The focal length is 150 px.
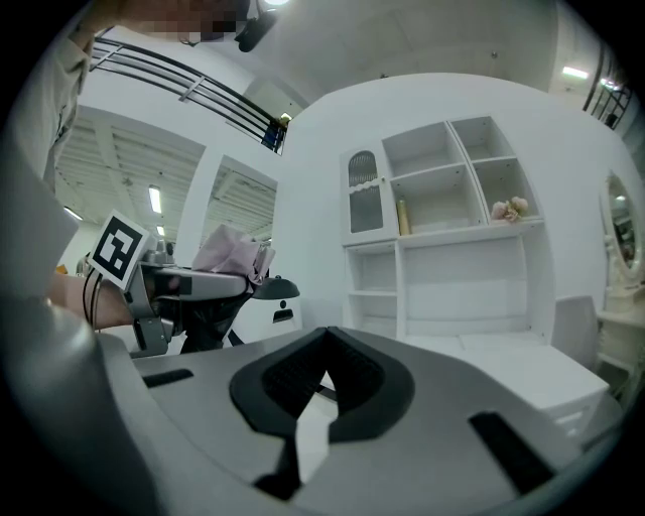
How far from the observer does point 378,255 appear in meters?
0.929

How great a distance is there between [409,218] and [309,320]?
1.082 metres

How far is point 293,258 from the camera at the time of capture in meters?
1.457

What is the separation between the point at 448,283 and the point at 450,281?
15 mm

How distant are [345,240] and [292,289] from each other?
0.510m

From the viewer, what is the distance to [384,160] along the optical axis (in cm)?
71.9

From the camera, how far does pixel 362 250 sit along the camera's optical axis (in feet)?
2.731

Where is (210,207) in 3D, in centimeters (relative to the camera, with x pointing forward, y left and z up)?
(290.5, 267.1, 110.5)

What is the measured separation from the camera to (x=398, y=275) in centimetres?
63.3

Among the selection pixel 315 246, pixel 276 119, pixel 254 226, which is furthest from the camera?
pixel 254 226

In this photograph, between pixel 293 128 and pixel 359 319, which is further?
pixel 293 128

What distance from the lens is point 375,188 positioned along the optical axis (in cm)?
73.7

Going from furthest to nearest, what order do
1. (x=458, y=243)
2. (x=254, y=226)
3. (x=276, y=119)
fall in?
(x=254, y=226) > (x=276, y=119) > (x=458, y=243)

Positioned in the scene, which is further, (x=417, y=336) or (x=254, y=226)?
(x=254, y=226)

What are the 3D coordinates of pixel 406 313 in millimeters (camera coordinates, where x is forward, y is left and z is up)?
(777, -455, -334)

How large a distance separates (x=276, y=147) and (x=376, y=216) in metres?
2.446

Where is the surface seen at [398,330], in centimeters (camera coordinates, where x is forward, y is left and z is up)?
(59.5, -31.6, -33.0)

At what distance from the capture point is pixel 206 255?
0.150 metres

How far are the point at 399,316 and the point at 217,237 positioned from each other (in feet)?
2.282

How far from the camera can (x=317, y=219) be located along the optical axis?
4.330 ft

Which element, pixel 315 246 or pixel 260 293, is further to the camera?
pixel 315 246

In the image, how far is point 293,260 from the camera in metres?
1.454

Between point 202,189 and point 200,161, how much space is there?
314mm
